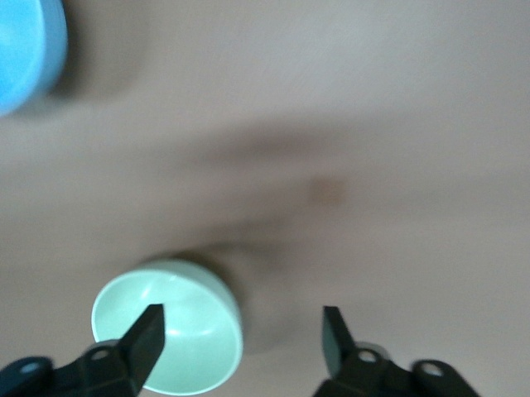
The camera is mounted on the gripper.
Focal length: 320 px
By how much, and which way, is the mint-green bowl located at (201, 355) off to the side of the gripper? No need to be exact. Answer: 5 cm to the left
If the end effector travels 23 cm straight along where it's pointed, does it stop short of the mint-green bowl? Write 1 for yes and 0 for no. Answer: 0
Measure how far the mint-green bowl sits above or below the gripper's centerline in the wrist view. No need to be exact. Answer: 10 cm down
